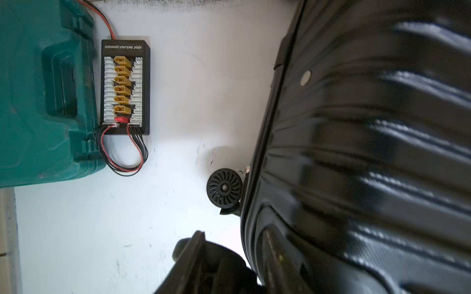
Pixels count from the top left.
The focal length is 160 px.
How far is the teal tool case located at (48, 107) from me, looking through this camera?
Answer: 8.5in
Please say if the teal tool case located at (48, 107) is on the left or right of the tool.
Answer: left
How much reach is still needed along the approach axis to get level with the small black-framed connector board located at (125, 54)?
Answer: 8.8in
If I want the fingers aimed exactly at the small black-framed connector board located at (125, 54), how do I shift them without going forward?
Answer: left: 6.6in; up: 3.6in
